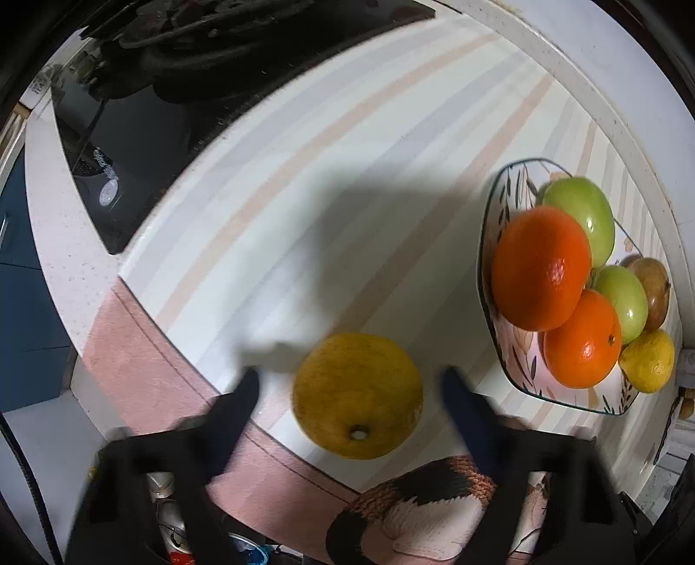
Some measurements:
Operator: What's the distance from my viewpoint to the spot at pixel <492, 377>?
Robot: 14.8 centimeters
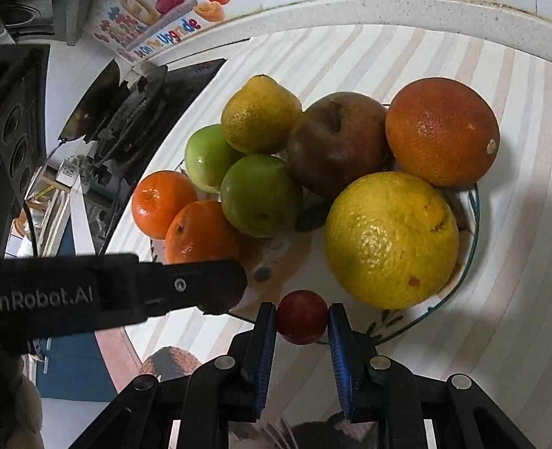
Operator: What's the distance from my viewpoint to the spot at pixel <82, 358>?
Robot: 109.5 centimeters
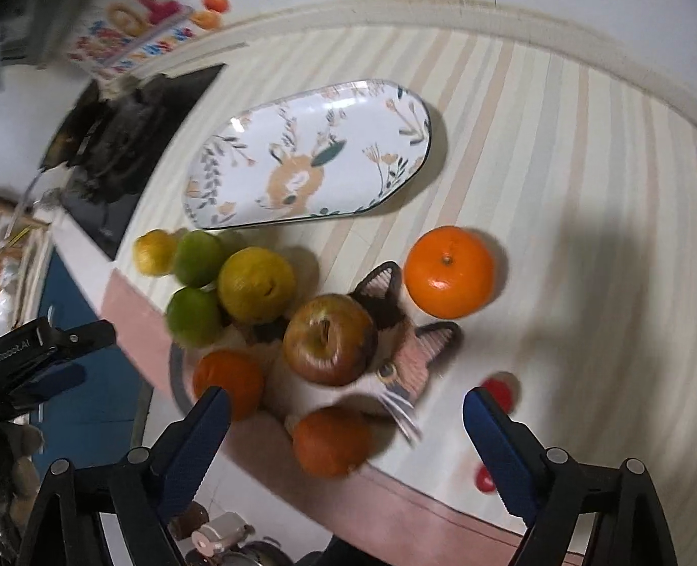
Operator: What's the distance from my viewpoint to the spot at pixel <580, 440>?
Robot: 16.4 centimeters
